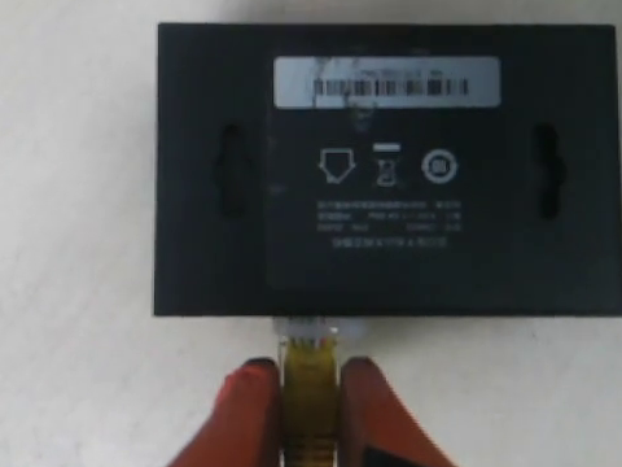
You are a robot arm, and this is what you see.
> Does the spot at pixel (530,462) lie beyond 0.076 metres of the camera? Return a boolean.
True
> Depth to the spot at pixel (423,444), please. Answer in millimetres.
87
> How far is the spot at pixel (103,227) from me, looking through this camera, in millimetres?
145
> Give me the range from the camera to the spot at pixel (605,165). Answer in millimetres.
116
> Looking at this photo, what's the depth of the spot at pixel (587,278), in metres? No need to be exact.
0.12
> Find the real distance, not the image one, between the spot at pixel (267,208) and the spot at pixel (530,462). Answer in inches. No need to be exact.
4
